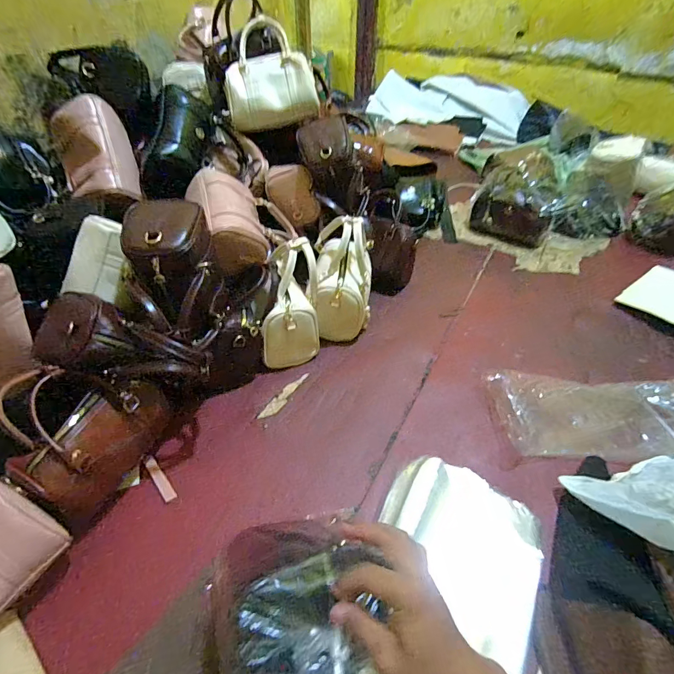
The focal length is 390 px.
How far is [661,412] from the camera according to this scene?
76.6 centimetres

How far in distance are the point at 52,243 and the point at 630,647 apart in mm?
1176

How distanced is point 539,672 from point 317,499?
349mm

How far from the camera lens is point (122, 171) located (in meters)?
0.902

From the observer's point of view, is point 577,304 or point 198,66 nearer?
point 577,304

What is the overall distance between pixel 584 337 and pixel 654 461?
1.418 ft

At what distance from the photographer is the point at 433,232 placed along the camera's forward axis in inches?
52.49

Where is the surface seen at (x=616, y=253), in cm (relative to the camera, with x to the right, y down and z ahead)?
(94.2, -27.9, 130.6)

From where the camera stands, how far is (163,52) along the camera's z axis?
49.21 inches

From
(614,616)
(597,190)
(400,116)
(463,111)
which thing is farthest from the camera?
(400,116)

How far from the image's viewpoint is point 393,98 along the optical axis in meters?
2.532

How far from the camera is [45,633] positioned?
0.491m

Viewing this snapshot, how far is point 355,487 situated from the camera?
63.2cm

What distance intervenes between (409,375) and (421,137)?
1654 millimetres

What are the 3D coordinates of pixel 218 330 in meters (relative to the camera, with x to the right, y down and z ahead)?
(-0.216, -0.010, 0.708)

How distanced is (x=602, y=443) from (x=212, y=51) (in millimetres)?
1327

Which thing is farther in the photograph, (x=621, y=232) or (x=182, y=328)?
(x=621, y=232)

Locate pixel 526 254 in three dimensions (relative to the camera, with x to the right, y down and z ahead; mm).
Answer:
(602, -261, 1235)

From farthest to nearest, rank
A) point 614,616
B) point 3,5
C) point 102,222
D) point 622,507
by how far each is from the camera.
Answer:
point 3,5, point 102,222, point 622,507, point 614,616

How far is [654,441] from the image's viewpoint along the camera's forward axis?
721 mm

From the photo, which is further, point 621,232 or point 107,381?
point 621,232

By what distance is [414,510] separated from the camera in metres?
0.566

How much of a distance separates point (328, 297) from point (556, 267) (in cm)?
79.9
